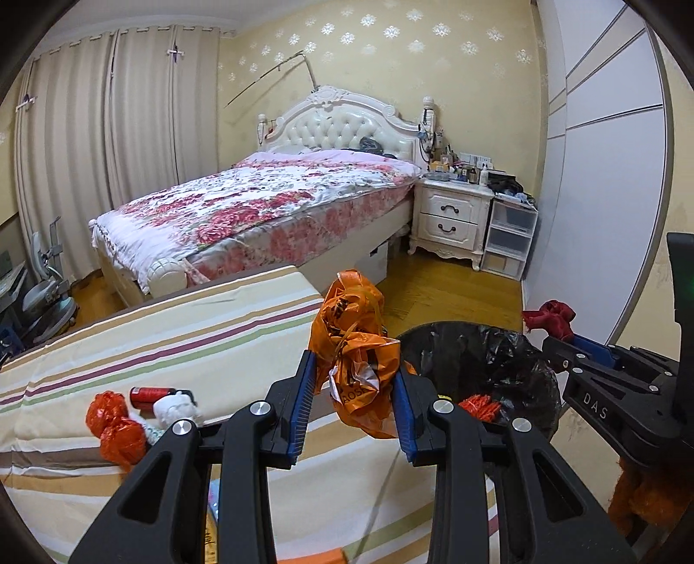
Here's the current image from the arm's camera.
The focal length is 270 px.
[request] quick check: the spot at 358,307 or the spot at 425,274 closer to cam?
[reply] The spot at 358,307
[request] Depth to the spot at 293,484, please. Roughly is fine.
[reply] 15 cm
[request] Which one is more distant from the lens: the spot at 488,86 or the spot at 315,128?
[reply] The spot at 315,128
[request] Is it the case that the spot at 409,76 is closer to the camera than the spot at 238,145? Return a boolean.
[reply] True
